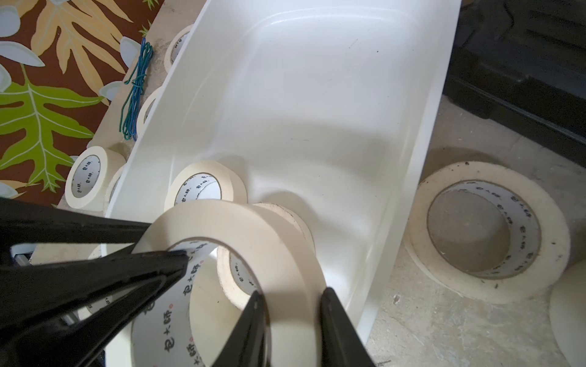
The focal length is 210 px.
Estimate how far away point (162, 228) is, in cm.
11.0
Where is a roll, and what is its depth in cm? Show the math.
Location: (529, 269)
Opposite edges: (471, 297), (508, 168)
Span in pixels = √((508 - 471)² + (297 - 168)²) = 134 px
True span ≈ 11.2 cm
Depth = focal length × true span / span in pixels = 210 × 11.2 / 134 = 17.6 cm
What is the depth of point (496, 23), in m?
0.181
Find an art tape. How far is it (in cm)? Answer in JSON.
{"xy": [236, 280], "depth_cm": 24.0}
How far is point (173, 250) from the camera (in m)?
0.110
